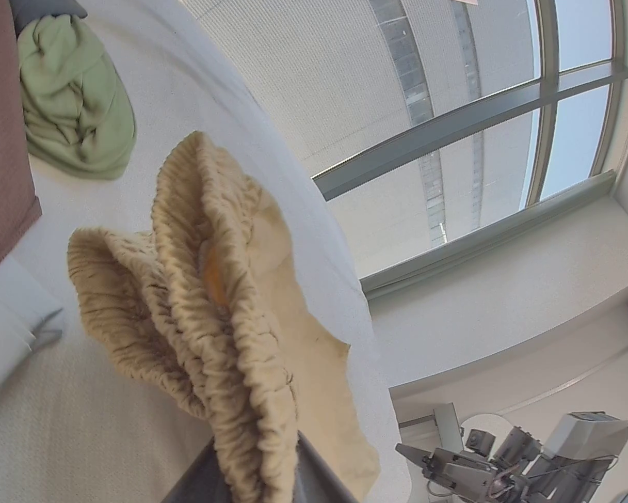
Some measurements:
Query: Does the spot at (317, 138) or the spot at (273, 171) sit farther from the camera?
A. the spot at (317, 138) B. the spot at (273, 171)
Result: A.
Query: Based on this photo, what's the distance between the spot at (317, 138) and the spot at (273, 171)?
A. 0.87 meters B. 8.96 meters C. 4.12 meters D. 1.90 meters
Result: A.
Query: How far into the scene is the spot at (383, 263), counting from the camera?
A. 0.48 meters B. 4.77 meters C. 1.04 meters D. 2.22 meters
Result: D.
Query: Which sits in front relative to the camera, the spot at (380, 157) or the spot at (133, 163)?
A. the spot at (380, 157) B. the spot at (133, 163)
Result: B.
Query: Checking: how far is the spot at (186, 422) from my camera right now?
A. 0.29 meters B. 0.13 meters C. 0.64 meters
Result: B.
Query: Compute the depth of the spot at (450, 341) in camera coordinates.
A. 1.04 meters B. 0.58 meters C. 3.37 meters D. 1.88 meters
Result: D.
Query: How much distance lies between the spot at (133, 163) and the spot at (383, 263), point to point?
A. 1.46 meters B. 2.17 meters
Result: B.
